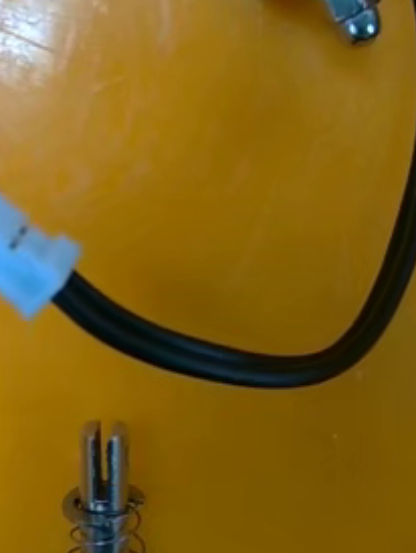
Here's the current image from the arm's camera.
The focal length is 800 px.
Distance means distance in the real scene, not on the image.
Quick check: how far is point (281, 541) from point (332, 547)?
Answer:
0.7 cm
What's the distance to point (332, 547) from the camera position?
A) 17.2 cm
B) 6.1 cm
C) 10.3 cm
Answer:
C)
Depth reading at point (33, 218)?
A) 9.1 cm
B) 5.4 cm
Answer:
A)
